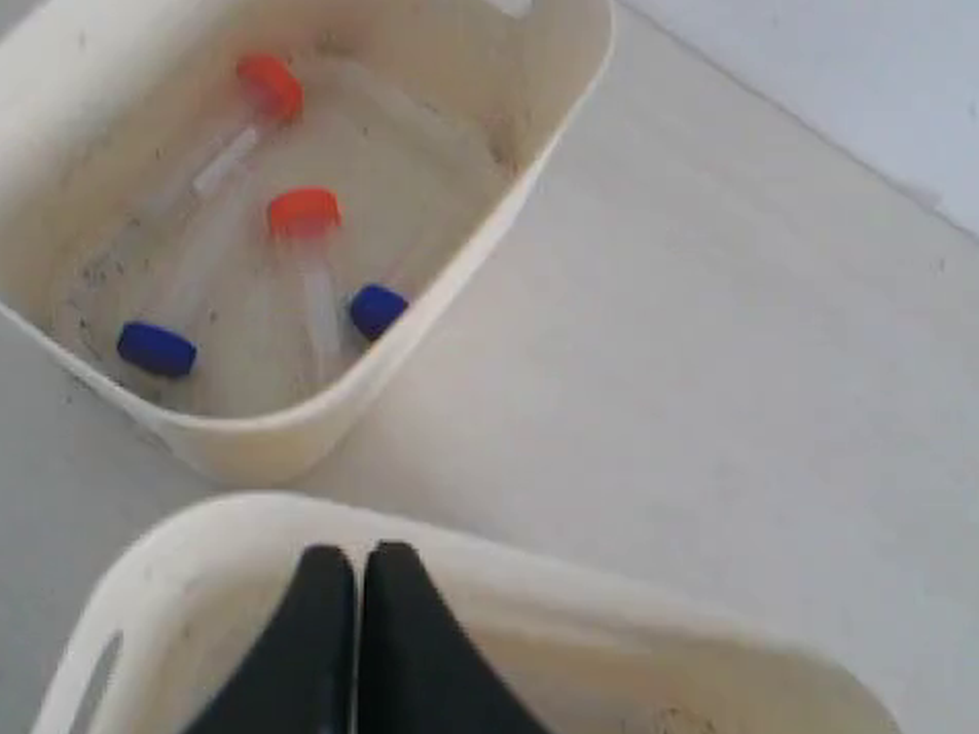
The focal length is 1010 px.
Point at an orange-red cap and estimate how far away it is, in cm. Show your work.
Position in the image: (268, 77)
Edge pixels: (250, 54), (295, 115)
Apparent size = sqrt((295 - 250)^2 + (115 - 54)^2) = 76 px
True size ≈ 3.6 cm
Depth = focal length * true size / apparent size = 1010 * 3.6 / 76 = 47.8 cm
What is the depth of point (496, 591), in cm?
34.0
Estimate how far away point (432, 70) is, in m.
0.491
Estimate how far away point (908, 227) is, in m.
0.503
